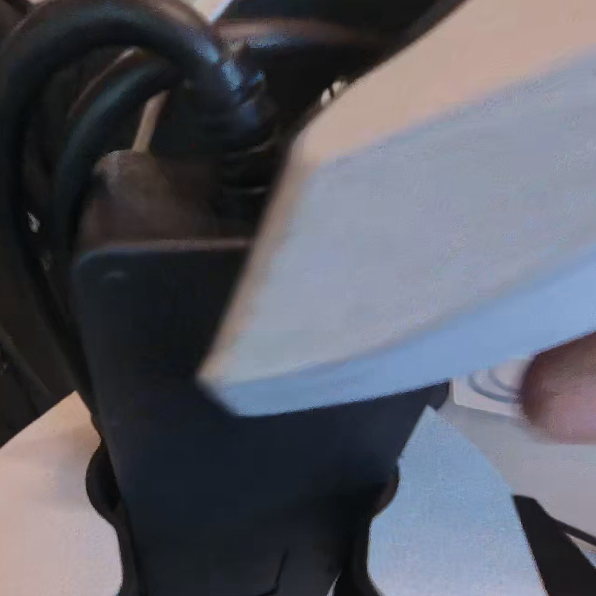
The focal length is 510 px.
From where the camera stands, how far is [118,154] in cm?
6.6

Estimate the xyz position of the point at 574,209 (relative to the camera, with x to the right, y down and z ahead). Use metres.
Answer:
(0.016, -0.004, 0.033)

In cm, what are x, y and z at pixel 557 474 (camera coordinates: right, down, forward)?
(15.5, 10.8, 30.8)

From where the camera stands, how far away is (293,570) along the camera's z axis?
96 millimetres

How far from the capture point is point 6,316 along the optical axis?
250mm

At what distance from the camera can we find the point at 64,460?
8.8 cm

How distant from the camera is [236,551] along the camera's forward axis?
88 mm

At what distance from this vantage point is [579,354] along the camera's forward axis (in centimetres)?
7.1

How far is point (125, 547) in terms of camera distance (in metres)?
0.070

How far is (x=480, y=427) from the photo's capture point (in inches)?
14.05

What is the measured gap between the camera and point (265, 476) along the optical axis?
0.077m

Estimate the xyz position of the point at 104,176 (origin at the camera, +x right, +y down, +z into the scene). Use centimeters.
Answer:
(-2.2, -1.3, 6.1)
